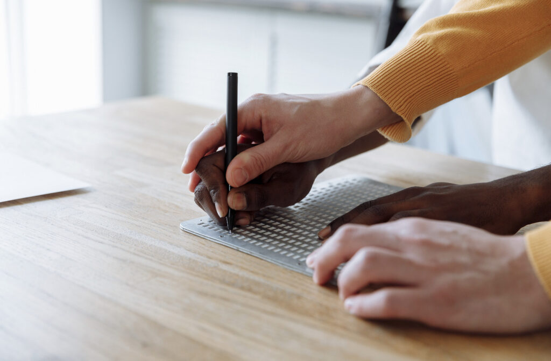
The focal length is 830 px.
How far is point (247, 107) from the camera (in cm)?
74.5
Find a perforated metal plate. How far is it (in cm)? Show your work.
Pixel: (292, 223)
Opposite edges: (190, 232), (400, 188)
Size in the image = √((400 - 190)² + (232 - 188)²) = 215 px
Real size ≈ 18.5 cm
Distance from the camera = focal length × real size / size in the image = 830 × 18.5 / 215 = 71.4 cm
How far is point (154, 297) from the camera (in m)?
0.592
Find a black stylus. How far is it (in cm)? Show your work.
Pixel: (231, 134)
Opposite edges: (230, 232), (232, 72)
Size in the image = √((232 - 230)² + (232 - 72)²) = 160 px
Real size ≈ 13.7 cm
Distance from the camera = focal length × real size / size in the image = 830 × 13.7 / 160 = 71.1 cm
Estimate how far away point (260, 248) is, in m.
0.670
